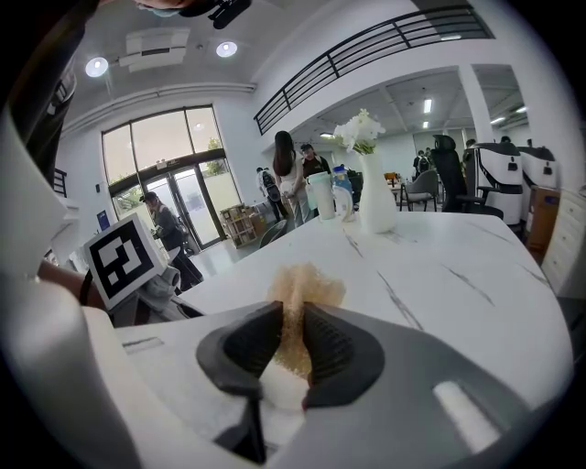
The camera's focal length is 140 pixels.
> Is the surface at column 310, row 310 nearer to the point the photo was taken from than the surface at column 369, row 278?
yes
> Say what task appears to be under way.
Gripping a tan, mesh-like item
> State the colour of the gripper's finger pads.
The gripper's finger pads are black.
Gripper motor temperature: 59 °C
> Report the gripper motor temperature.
The gripper motor temperature is 59 °C.
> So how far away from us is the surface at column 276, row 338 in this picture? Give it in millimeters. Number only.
94
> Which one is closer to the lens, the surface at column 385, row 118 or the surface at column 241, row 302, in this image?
surface at column 241, row 302
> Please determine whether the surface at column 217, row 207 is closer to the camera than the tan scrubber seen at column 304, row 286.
no
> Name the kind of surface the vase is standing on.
A white marble-patterned tabletop
